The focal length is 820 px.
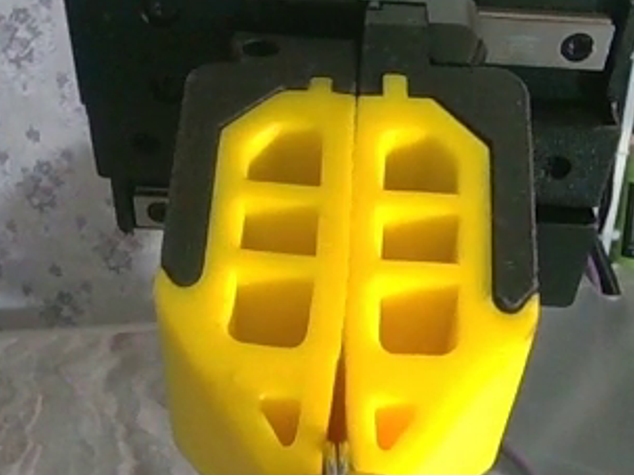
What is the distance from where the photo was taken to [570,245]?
0.541 ft

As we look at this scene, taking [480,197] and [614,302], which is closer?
[480,197]

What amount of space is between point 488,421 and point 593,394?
54.6 centimetres

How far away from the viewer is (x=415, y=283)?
4.26 inches

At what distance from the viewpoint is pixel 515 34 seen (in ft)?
0.483

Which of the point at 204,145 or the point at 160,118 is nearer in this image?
the point at 204,145

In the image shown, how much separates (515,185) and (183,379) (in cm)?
5.3

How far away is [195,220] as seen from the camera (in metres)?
0.112

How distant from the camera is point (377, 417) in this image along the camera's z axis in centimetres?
10.1

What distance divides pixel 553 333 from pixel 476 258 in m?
0.601

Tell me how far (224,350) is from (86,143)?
0.623m

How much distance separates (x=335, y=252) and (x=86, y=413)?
52.6 centimetres

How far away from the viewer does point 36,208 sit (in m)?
0.713

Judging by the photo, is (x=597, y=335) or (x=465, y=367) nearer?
(x=465, y=367)

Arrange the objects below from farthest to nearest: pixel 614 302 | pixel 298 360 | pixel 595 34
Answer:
pixel 614 302, pixel 595 34, pixel 298 360

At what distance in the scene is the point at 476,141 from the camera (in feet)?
0.393

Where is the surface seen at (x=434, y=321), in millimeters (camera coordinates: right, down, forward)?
(16, 11, 111)

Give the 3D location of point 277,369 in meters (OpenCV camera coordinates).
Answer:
(-0.005, 0.016, 0.102)

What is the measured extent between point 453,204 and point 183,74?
58 mm

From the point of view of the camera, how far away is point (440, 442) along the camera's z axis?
99mm

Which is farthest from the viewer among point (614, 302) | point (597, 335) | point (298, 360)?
point (614, 302)

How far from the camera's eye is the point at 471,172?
11.7 cm

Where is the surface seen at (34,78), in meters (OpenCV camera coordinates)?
(-0.229, -0.129, 0.660)
